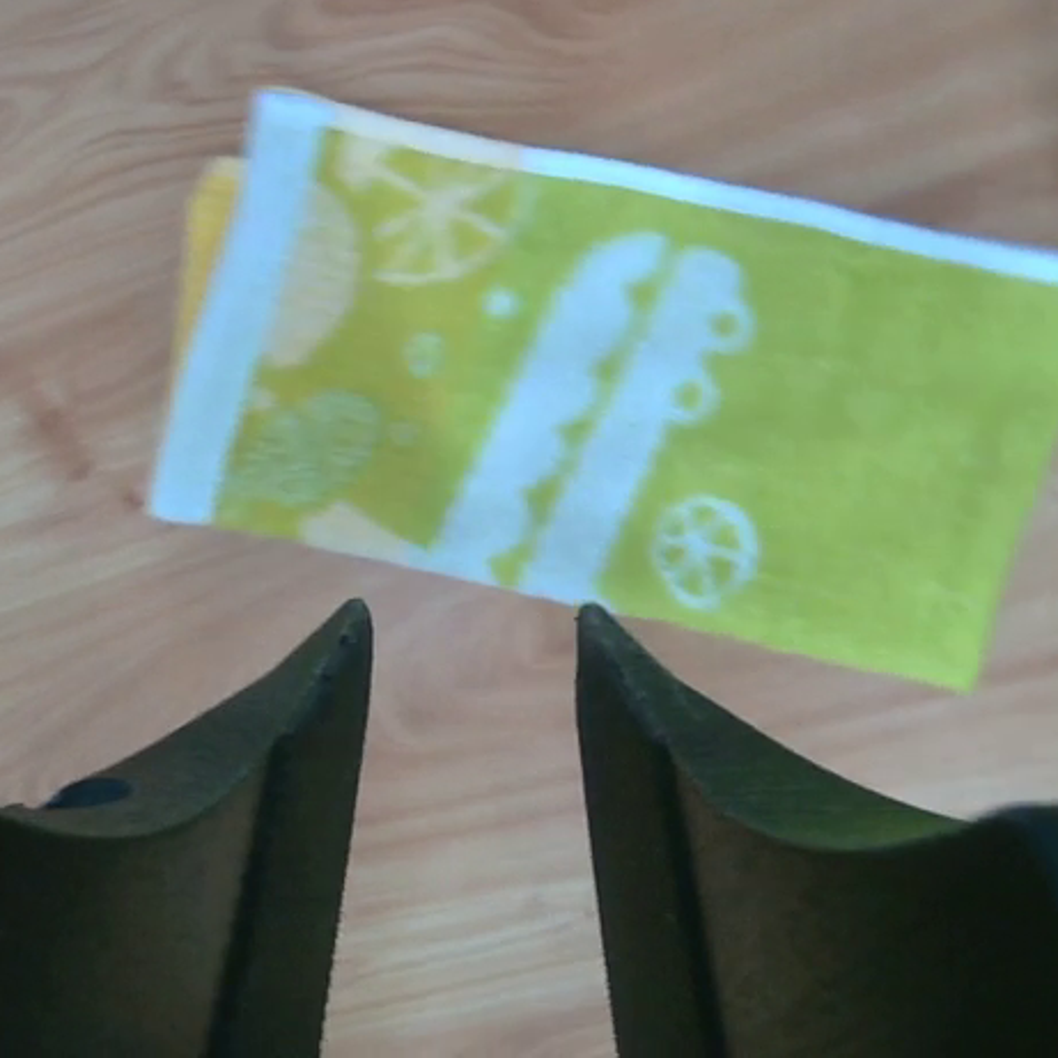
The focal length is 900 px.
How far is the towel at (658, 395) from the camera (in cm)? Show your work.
Real size ≈ 24.9 cm
Edges: (183, 294), (1041, 478)
Apparent size = √((1041 - 183)² + (478 - 294)²) = 878 px
Depth = focal length × real size / apparent size = 900 × 24.9 / 878 = 25.5 cm
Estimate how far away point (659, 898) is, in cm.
8.4
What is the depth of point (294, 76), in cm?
26.3
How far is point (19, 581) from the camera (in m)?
0.299
